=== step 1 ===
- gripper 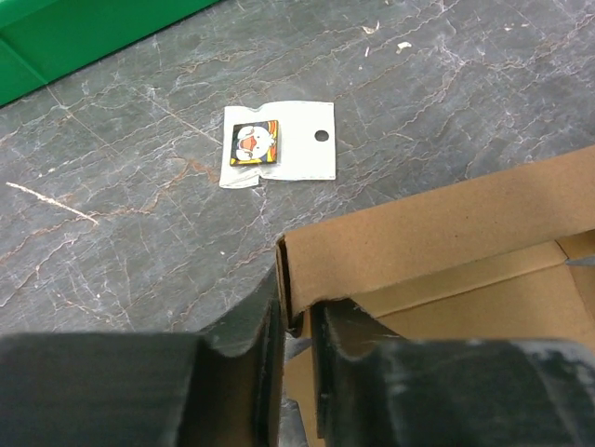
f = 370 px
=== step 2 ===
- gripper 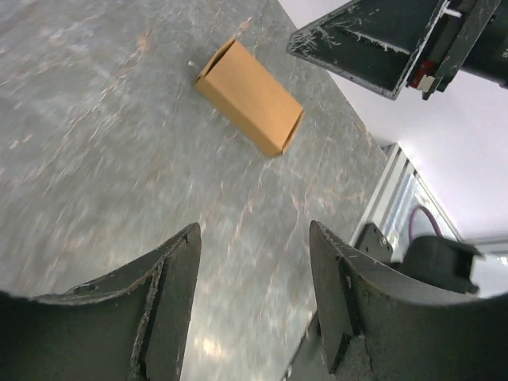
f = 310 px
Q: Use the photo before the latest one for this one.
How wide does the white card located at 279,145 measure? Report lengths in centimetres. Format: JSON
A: {"answer_cm": 6.3}
